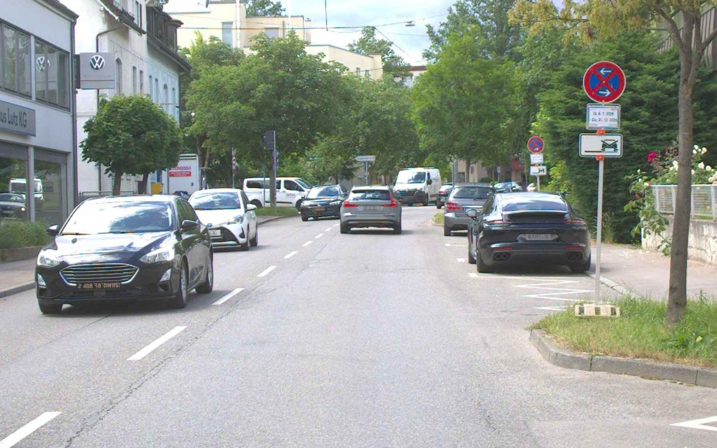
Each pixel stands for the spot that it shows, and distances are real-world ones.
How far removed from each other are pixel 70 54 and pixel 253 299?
33115 millimetres

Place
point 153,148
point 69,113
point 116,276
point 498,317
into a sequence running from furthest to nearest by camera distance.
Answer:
point 69,113 → point 153,148 → point 116,276 → point 498,317

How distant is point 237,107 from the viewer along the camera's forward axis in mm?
77647

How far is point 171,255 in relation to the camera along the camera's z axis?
1883 cm

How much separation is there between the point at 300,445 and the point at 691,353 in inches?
178

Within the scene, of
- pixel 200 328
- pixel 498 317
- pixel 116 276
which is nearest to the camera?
pixel 200 328

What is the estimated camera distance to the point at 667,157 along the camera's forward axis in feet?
108

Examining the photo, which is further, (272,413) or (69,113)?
(69,113)

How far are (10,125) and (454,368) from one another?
31.0 metres

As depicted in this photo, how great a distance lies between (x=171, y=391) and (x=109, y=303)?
8.77 meters

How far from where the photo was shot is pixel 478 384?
1144 centimetres

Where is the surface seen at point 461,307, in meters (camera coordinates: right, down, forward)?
(1.25, 1.01, 18.73)

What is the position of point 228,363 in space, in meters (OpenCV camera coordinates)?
(-1.07, 1.14, 12.69)

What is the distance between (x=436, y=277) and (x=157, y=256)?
7012 millimetres

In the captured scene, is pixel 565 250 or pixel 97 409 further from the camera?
pixel 565 250

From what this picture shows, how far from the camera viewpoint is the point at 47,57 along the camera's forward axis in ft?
151

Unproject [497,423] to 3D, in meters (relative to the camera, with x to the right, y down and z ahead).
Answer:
(0.87, 1.24, 9.68)

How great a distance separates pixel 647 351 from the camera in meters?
12.3

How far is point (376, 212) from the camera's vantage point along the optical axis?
45826 millimetres

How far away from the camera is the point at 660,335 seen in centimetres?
1263

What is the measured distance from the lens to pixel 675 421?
973 cm

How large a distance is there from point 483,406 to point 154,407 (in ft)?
7.23
